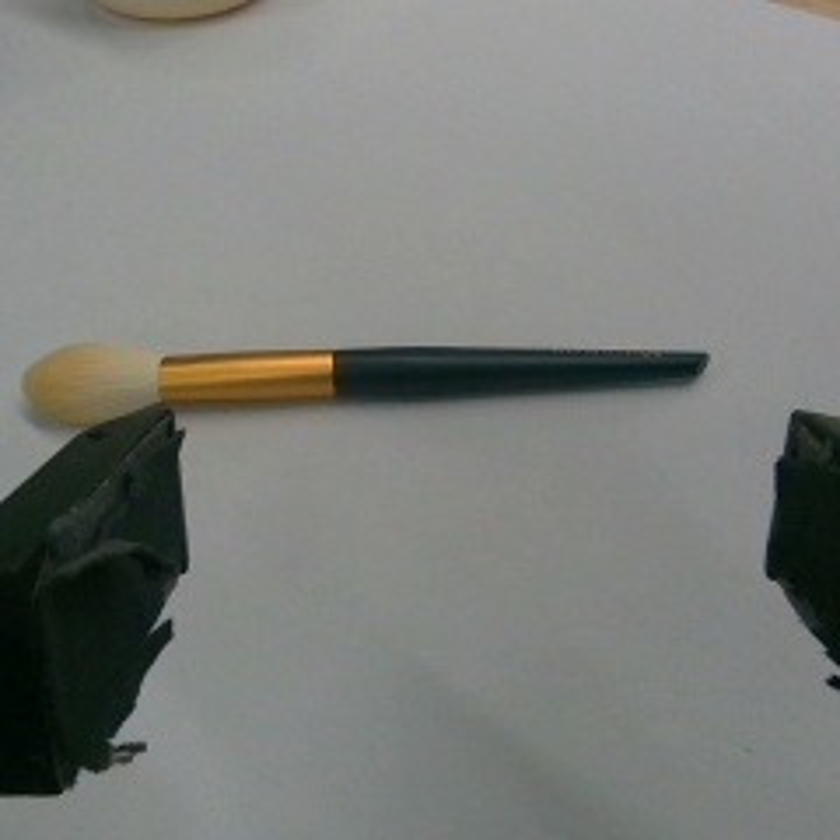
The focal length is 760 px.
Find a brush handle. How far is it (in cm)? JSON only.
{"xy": [376, 372], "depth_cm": 20.3}
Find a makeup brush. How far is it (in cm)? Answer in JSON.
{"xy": [92, 379], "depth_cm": 19.7}
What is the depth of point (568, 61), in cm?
34.1
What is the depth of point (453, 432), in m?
0.202
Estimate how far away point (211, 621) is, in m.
0.168
